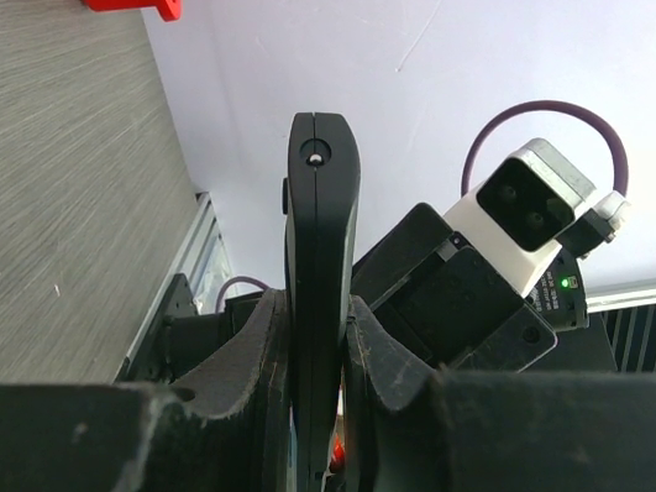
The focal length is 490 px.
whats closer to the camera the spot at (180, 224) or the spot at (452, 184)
The spot at (180, 224).
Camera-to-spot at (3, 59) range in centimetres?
30.4 cm.
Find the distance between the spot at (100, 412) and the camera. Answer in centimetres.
3.3 cm.
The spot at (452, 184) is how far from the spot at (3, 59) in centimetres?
60.5 cm.
